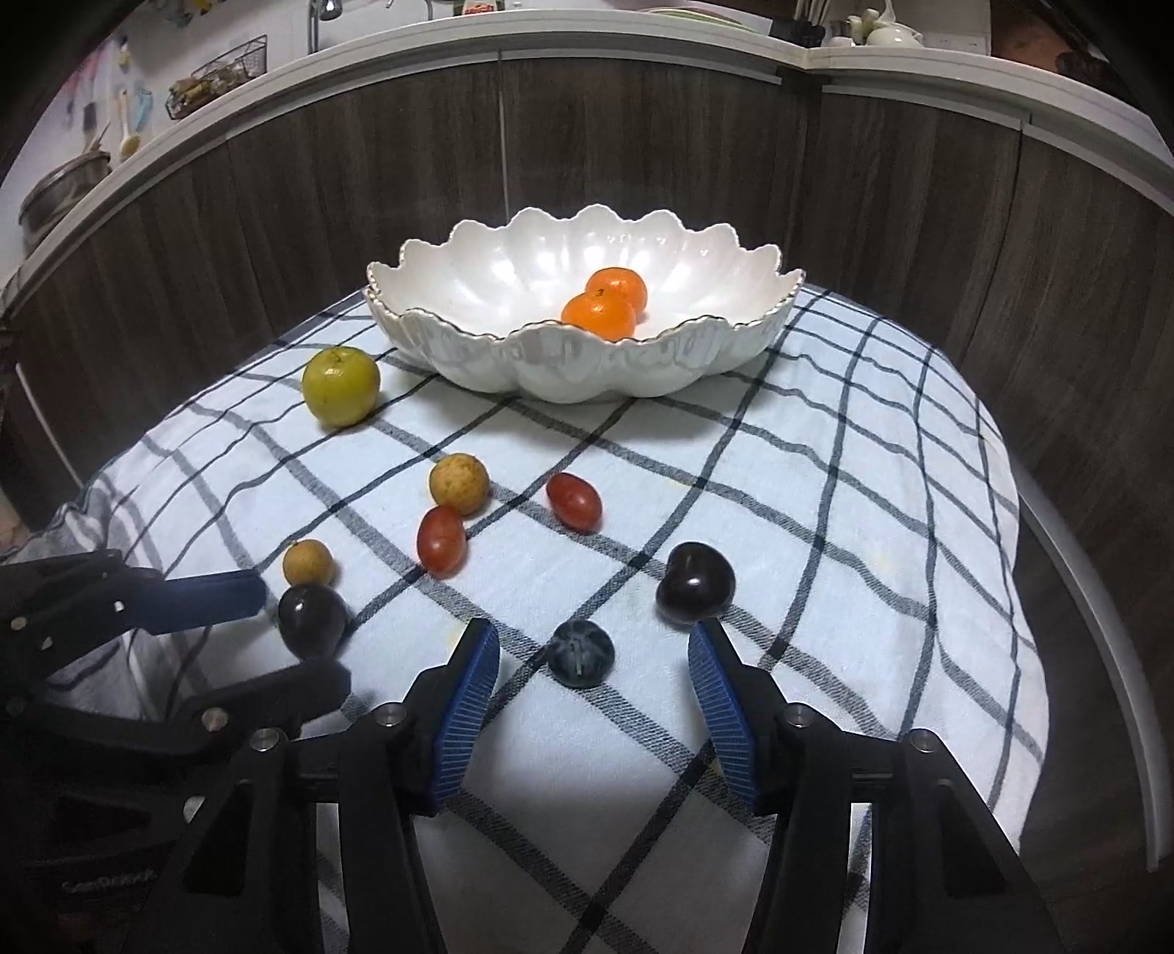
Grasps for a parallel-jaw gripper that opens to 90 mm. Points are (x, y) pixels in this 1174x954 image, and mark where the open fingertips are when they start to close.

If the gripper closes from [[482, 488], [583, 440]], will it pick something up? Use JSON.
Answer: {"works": false, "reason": "misses"}

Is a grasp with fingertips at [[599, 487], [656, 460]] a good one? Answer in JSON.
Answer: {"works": false, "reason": "misses"}

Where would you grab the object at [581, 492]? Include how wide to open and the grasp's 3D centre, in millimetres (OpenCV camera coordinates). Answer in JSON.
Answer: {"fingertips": [[533, 528], [610, 487]], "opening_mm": 38, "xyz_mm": [-8, 0, 187]}

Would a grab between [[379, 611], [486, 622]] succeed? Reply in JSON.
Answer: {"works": false, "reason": "misses"}

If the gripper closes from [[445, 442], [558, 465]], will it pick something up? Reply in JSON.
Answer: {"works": false, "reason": "misses"}

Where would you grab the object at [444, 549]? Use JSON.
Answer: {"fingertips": [[398, 497], [522, 528]]}

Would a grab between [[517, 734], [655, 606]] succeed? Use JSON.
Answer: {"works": false, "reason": "blocked"}

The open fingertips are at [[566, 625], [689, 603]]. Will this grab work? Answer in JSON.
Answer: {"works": false, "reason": "finger_hits_object"}

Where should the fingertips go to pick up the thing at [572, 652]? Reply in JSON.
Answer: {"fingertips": [[514, 667], [647, 649]]}

